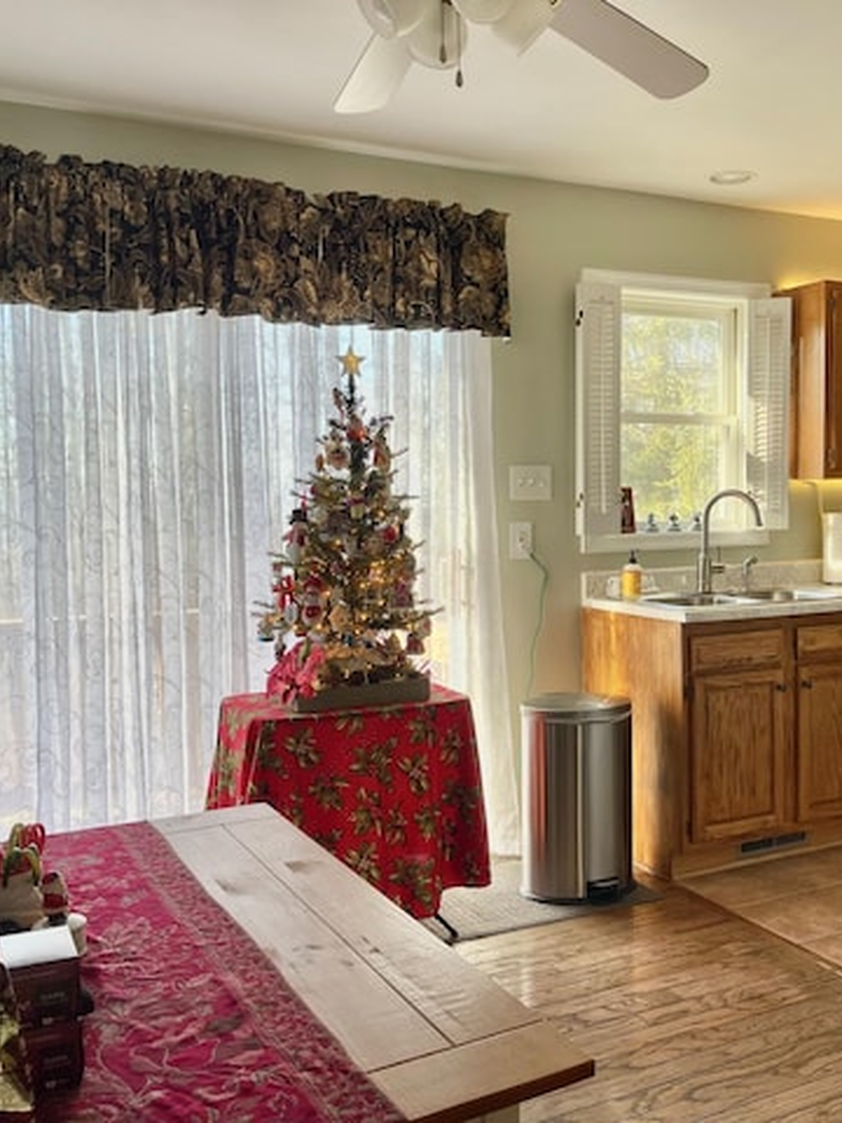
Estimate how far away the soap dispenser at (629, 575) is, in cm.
430.9
